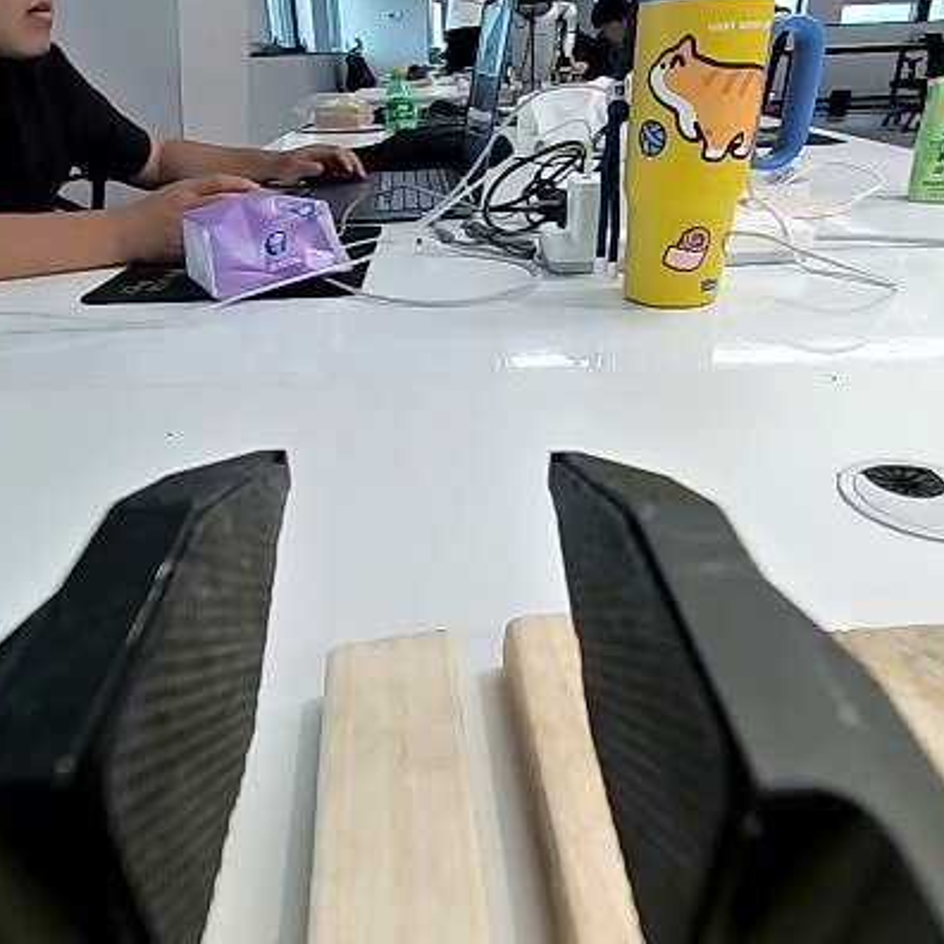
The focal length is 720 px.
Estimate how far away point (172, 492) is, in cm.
7.6
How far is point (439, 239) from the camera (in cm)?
75.5
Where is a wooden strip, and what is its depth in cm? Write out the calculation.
Location: (396, 826)
Edges: (318, 787), (470, 787)
Size in pixels = 470 − 318 = 152 px
Physical size ≈ 3.4 cm
Depth = focal length × physical size ÷ size in pixels = 720 × 3.4 ÷ 152 = 16.1 cm
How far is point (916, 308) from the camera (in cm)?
49.0
